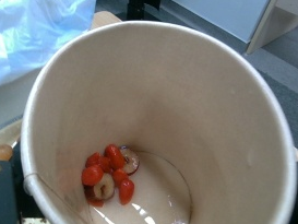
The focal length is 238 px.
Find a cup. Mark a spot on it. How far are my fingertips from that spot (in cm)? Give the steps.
Where the fingertips would meet: pixel (137, 120), depth ≈ 11.2 cm
Cup: pixel (193, 85), depth ≈ 10.9 cm
Forward = object depth - fingertip depth = 10.9 - 11.2 = -0.3 cm
Right of the fingertips ≈ 2.6 cm
Down from the fingertips ≈ -1.6 cm
Distance = √(forward² + right² + down²) = √((-0.3)² + 2.6² + (-1.6)²) = 3.1 cm
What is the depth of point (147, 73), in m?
0.121
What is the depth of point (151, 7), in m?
1.780
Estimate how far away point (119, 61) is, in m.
0.111
